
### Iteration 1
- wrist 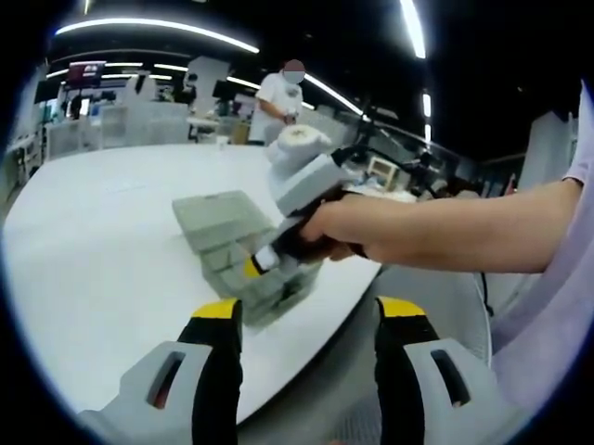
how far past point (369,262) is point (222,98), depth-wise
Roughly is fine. ~2.68 m
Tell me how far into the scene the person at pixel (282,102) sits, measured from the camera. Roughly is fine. ~1.44 m

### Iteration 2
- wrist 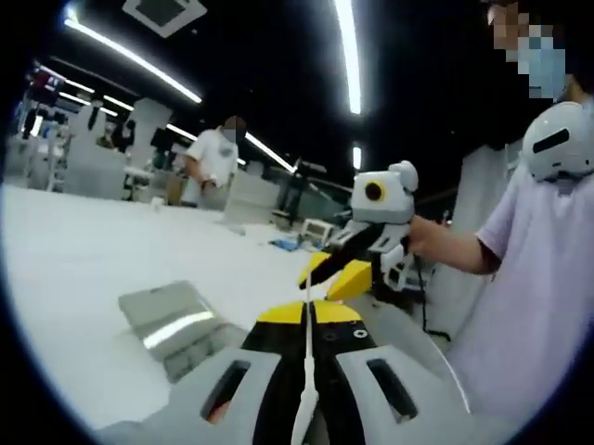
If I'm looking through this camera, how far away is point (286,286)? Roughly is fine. ~0.64 m
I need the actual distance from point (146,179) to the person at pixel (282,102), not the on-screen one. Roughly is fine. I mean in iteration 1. ~1.31 m
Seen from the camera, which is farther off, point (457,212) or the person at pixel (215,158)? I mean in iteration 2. Point (457,212)
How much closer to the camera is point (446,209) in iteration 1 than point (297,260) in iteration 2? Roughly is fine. 0.92 m
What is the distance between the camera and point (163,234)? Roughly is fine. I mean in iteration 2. ~0.65 m
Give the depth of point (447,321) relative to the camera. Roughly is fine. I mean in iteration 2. ~1.73 m
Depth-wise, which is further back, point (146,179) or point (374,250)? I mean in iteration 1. Point (146,179)
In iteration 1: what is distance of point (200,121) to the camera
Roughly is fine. ~2.65 m
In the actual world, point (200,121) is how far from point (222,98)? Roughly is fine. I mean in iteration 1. ~0.89 m
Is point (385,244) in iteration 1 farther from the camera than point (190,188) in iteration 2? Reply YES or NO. NO
